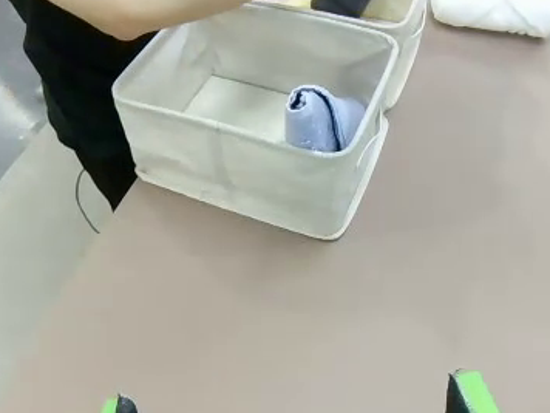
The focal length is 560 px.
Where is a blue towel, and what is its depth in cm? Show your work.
Position in the image: (320, 121)
Opposite edges: (312, 149), (330, 94)
Apparent span = sqrt((330 - 312)^2 + (149 - 94)^2) = 58 px
True span ≈ 5.7 cm
Distance from the camera = focal length * true span / apparent span = 560 * 5.7 / 58 = 55.0 cm
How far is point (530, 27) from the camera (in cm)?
77.9
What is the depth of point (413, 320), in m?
0.573
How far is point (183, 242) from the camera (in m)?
0.648
